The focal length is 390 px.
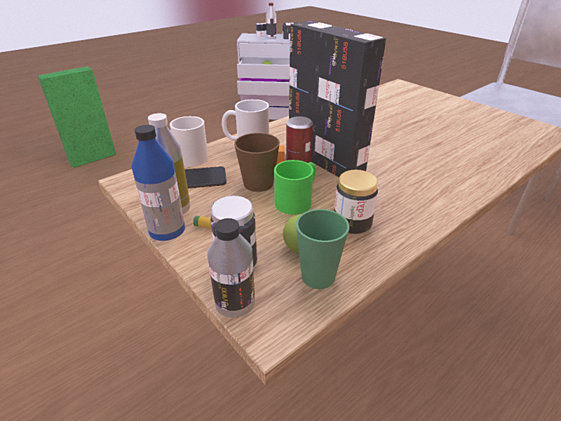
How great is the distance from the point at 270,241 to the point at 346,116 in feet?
0.964

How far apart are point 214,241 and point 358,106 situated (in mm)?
407

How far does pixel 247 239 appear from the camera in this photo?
0.572 metres

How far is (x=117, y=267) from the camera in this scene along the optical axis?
1480 mm

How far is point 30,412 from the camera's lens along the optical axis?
3.417 feet

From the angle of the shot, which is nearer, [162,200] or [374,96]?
[162,200]

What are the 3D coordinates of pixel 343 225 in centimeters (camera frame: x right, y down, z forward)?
(9.1, 2.2, 56.4)

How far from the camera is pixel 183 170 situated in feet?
2.320

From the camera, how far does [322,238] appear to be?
60.2cm

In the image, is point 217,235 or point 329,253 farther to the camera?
point 329,253

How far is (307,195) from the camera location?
728mm

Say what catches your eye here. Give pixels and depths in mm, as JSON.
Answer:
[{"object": "mug", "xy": [191, 139], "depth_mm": 851}, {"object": "cup", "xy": [318, 252], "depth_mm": 534}, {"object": "can", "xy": [299, 139], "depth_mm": 761}]

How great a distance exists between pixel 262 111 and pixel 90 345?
0.908 metres

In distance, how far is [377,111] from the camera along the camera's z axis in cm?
114.8

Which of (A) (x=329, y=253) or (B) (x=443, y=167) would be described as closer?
(A) (x=329, y=253)

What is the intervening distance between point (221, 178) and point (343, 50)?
35.0cm

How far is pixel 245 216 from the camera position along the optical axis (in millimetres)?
551

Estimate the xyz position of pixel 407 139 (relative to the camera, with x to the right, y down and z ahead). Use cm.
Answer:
(32.7, -18.4, 100.2)
